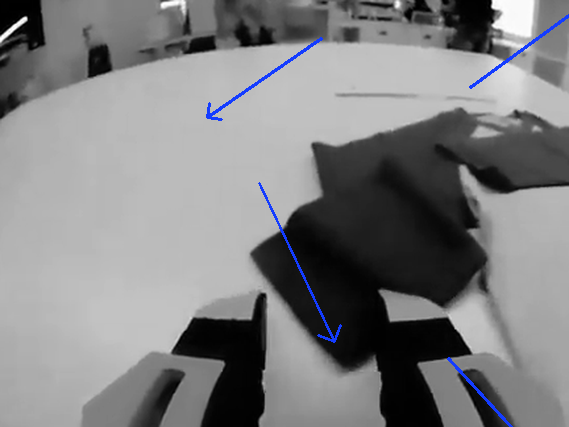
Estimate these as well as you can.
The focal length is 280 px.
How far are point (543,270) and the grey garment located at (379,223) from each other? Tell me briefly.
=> Just about 11.6 cm.
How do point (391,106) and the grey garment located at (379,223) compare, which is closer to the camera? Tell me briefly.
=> The grey garment located at (379,223), by the look of it.
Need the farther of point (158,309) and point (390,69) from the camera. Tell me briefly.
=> point (390,69)
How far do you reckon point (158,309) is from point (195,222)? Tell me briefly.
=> The distance is about 6.9 cm.
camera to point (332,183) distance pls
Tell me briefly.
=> It's roughly 18.9 cm from the lens.
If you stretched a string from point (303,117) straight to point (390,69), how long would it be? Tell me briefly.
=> roughly 33.0 cm
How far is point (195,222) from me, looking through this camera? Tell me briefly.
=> Somewhere near 18.6 cm.
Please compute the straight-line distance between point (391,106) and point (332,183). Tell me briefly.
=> About 20.8 cm.
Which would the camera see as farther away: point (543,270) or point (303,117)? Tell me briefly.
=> I think point (303,117).
